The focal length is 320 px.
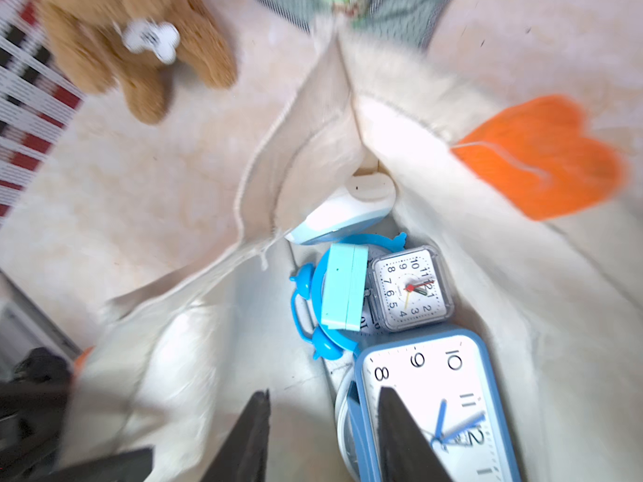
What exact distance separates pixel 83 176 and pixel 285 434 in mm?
393

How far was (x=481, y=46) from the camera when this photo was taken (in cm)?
35.4

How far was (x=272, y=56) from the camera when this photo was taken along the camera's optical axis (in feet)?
1.279

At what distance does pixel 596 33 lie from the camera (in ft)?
1.110

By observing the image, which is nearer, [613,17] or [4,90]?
[613,17]

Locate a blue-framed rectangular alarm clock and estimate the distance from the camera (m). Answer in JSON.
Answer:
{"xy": [439, 387], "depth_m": 0.239}

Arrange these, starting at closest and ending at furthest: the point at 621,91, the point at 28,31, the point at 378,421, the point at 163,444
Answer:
the point at 378,421
the point at 163,444
the point at 621,91
the point at 28,31

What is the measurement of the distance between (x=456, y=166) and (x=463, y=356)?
0.549 ft

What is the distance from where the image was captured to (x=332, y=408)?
313 millimetres

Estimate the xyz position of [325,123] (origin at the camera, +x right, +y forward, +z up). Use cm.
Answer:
(0.1, 12.7, 4.4)

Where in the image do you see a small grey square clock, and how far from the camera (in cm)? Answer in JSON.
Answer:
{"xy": [408, 289], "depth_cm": 27.4}

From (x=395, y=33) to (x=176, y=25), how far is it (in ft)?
0.799

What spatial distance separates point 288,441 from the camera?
0.306m

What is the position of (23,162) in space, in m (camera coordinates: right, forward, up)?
(-0.429, 0.442, 0.105)

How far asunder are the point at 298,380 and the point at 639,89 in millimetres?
446

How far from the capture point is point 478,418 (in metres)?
0.232

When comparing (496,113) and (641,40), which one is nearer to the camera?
(496,113)

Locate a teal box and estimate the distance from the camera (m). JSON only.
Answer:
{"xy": [344, 289], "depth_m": 0.246}

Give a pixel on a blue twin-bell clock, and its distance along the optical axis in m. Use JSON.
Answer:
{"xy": [303, 313], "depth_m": 0.338}

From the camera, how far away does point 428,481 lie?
63mm

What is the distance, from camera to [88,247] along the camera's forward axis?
394 millimetres
